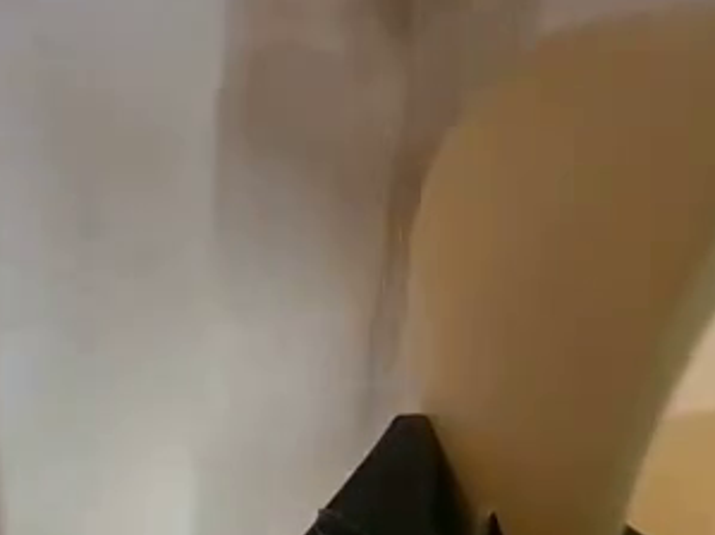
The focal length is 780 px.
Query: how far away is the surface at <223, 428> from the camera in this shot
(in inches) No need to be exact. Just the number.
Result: 7
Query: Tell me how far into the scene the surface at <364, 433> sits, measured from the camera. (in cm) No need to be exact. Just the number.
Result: 19
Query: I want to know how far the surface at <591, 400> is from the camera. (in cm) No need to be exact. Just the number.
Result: 7
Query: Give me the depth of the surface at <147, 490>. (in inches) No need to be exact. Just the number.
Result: 7
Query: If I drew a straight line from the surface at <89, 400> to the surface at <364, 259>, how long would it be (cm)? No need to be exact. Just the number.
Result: 7
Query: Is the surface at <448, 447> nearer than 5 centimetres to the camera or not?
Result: no
